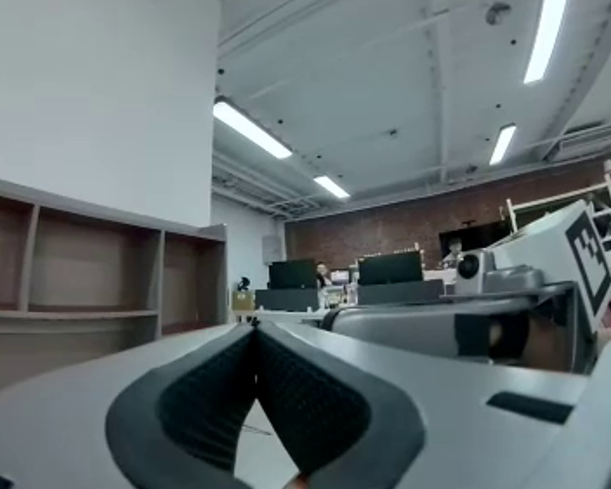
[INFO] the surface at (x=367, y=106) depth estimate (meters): 2.64
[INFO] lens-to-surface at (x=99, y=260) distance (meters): 0.55
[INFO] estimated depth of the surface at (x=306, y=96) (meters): 2.36
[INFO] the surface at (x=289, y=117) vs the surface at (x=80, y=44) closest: surface at (x=80, y=44)
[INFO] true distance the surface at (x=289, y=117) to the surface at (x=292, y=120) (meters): 0.08
